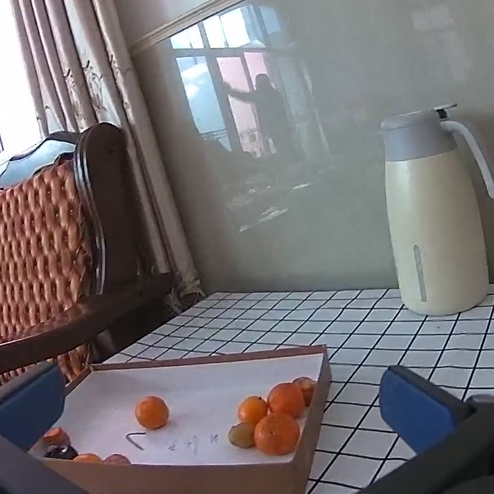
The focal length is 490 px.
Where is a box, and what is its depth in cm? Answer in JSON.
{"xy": [178, 469], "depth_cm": 38.4}
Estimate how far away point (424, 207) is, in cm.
58.7
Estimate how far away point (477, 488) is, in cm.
5.7
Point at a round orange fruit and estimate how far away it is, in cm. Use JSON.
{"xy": [276, 434], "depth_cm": 42.6}
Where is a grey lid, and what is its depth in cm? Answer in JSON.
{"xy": [411, 135], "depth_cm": 57.4}
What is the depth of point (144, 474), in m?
0.399
